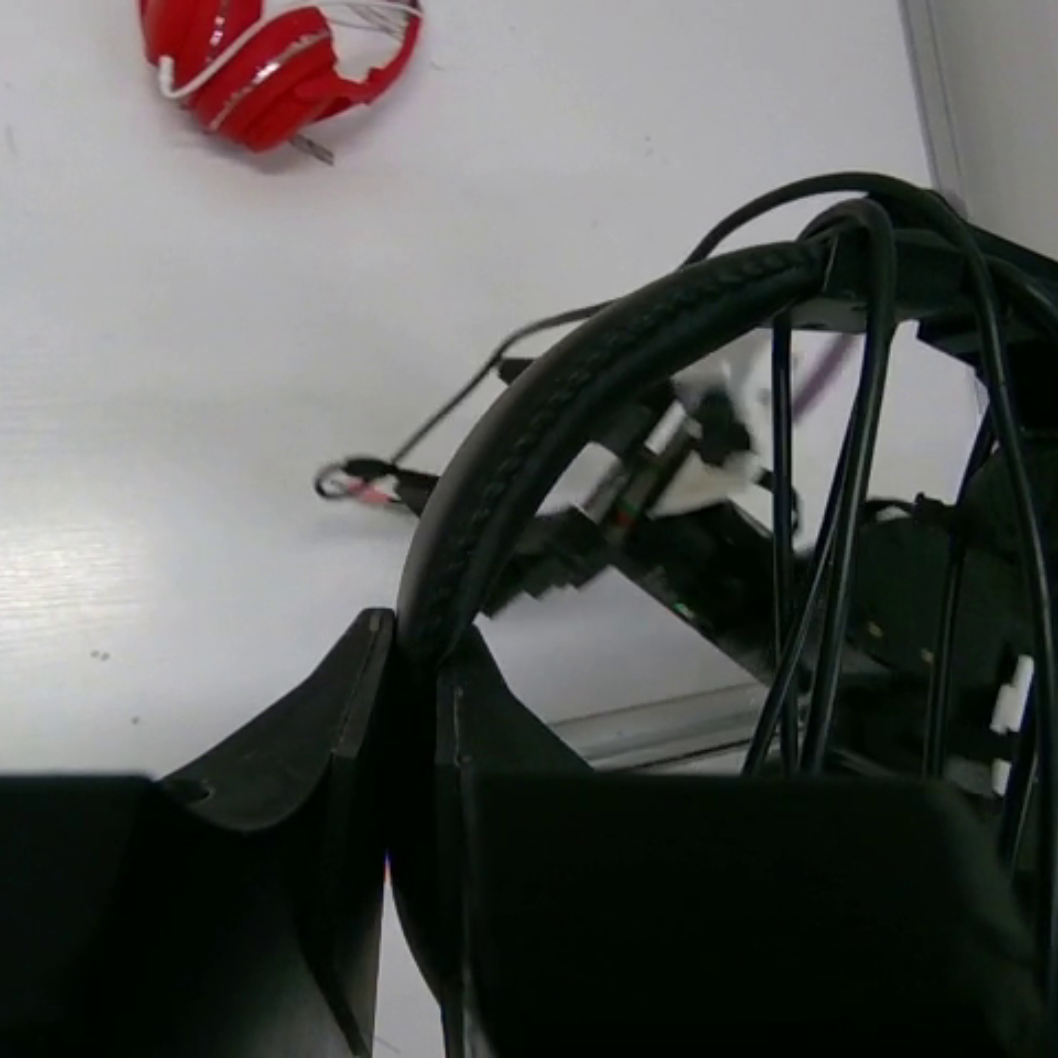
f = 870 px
In the camera image, which way does the gripper travel when it goes straight from the earcup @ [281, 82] over to the padded headband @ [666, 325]: left or right? Return JSON. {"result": "right"}
With two side-by-side cameras at this spot, which would have the smaller pixel offset between views: the earcup or the padded headband? Return JSON. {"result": "the earcup"}
Listing the earcup and the padded headband by position from left to right, someone accidentally reversed the order. Which ended up first, the earcup or the padded headband? Return JSON. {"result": "the padded headband"}
